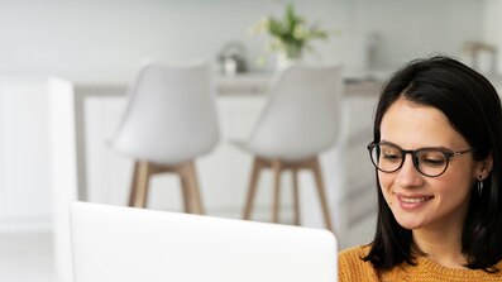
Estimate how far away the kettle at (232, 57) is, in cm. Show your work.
Opposite edges: (232, 40), (232, 74)
Physical size ≈ 21.2 cm
Apparent size = 74 - 40 = 34 px
Focal length ≈ 1220 px
Depth = focal length · physical size / apparent size = 1220 · 21.2 / 34 = 760.7 cm
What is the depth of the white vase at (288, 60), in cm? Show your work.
Opposite edges: (276, 60), (301, 60)
Physical size ≈ 12.6 cm
Apparent size = 301 - 276 = 25 px
Depth = focal length · physical size / apparent size = 1220 · 12.6 / 25 = 614.9 cm
